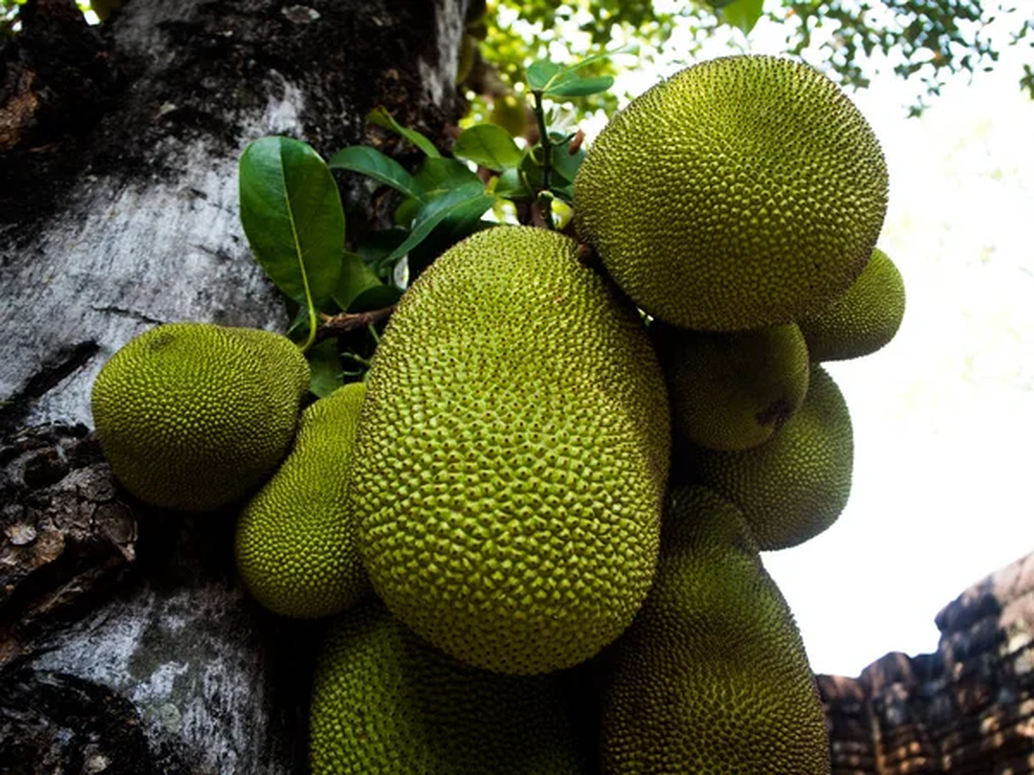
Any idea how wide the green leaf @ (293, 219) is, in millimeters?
That'd be about 81 millimeters.
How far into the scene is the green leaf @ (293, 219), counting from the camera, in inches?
Looks like 41.6 inches.
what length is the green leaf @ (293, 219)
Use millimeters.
I'd guess 170 millimeters.
